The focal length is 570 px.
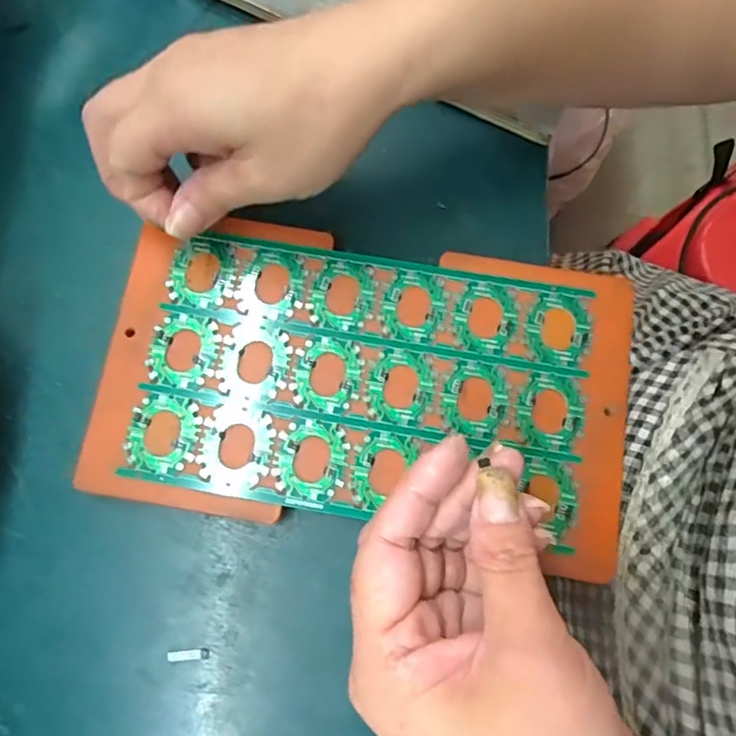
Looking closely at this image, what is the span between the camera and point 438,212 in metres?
0.296

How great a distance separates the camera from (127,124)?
0.213m

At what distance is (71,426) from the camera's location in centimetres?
27.1

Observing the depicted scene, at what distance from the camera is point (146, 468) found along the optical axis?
252 millimetres

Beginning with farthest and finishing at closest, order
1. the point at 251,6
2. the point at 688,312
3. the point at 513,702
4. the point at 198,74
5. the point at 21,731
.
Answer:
the point at 688,312, the point at 251,6, the point at 21,731, the point at 198,74, the point at 513,702

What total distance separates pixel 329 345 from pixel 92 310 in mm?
122

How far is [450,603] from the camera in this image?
20.2 cm

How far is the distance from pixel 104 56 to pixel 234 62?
166 mm

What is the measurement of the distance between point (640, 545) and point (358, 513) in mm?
144

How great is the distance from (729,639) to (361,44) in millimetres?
251

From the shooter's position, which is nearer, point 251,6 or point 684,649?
point 684,649

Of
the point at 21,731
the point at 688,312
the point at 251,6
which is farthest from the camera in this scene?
the point at 688,312

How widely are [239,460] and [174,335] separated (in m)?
0.066

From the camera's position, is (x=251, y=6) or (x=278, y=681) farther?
(x=251, y=6)

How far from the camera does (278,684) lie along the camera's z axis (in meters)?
0.247

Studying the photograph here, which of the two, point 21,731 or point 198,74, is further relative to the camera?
point 21,731

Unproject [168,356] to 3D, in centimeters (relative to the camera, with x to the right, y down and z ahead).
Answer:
(-9.2, -0.5, 26.3)

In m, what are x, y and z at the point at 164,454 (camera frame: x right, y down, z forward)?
(-0.090, 0.038, 0.253)

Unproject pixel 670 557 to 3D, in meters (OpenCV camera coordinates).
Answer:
(0.141, 0.088, 0.264)

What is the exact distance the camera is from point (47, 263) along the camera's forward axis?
0.288 meters

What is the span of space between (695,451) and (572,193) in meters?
0.867

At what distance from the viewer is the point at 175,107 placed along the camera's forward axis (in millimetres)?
203

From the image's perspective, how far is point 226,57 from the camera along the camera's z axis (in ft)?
0.655
